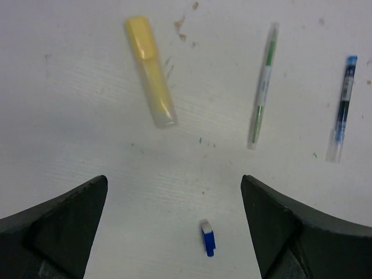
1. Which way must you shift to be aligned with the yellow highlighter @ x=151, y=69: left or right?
left
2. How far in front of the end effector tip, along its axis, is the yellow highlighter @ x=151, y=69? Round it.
5 in
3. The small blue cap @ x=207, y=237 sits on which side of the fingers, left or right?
right
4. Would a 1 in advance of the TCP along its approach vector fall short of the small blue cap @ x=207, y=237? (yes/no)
no
